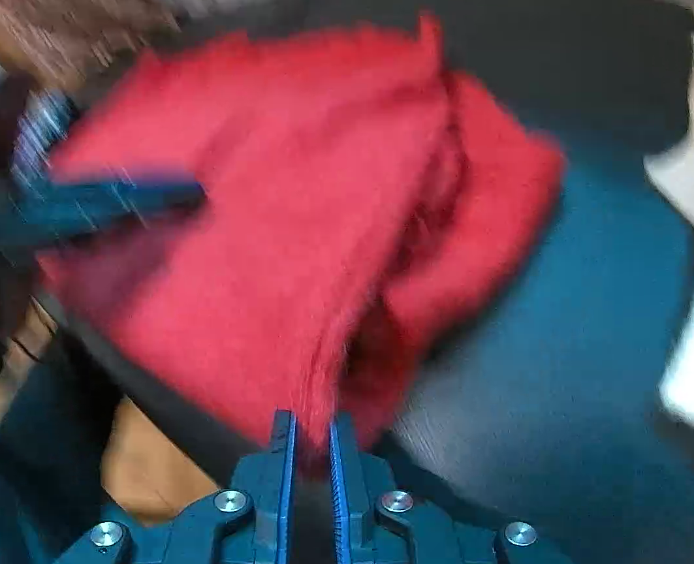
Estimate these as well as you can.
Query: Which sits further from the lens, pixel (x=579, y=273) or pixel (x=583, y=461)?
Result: pixel (x=579, y=273)
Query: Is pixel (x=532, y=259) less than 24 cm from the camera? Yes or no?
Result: yes
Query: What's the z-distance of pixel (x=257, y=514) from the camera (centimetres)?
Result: 6.7 cm
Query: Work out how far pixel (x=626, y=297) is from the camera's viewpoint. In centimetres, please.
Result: 13.8 cm
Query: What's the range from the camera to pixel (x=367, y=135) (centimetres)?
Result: 18.8 cm
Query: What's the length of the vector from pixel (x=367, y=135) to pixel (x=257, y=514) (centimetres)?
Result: 17.0 cm
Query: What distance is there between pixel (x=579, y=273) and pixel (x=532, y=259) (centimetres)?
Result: 2.2 cm
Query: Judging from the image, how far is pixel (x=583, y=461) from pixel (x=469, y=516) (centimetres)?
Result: 4.7 cm
